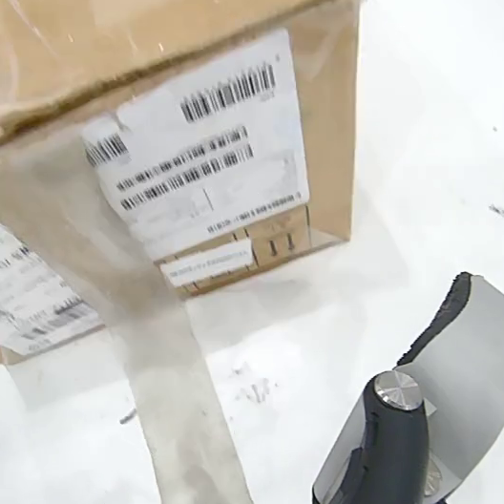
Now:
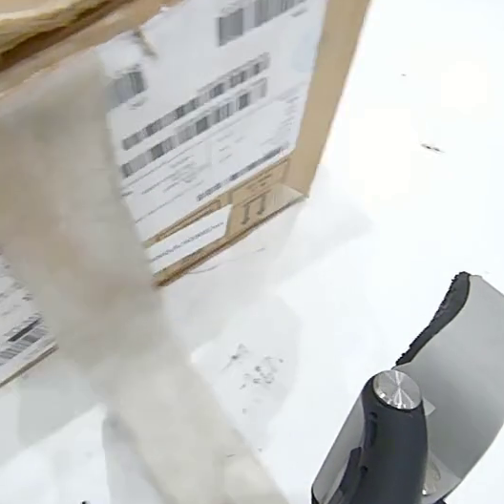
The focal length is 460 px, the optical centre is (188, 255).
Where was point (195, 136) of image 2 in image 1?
[186, 184]
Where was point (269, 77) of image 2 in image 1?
[252, 143]
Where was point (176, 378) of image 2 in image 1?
[185, 376]
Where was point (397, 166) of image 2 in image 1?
[449, 223]
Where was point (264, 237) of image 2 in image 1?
[295, 270]
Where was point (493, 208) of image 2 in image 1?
out of view
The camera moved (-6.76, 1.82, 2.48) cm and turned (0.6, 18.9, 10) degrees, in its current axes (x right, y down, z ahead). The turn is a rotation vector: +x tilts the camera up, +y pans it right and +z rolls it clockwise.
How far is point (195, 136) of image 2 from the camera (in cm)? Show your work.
Same point in image 1: (186, 184)
Lens distortion: small
Corrected for the turn = (186, 184) rotated by (-0.6, -18.9, -10) degrees = (16, 200)
Shift in x = 16 - 195 = -179 px
Pixels from centre = 16 - 188 = -172 px
Depth = (focal length × move right - pixels from centre × move ahead) / shift = (460 × (-6.76) - (-172) × 2.48) / (-179) = (-3109.6 - (-426.56)) / (-179) = -2683.04 / (-179) = 15.0 cm
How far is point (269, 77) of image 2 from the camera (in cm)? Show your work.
Same point in image 1: (252, 143)
Lens distortion: small
Corrected for the turn = (252, 143) rotated by (-0.6, -18.9, -10) degrees = (79, 150)
Shift in x = 79 - 269 = -190 px
Pixels from centre = 79 - 188 = -109 px
Depth = (focal length × move right - pixels from centre × move ahead) / shift = (460 × (-6.76) - (-109) × 2.48) / (-190) = (-3109.6 - (-270.32)) / (-190) = -2839.28 / (-190) = 14.9 cm
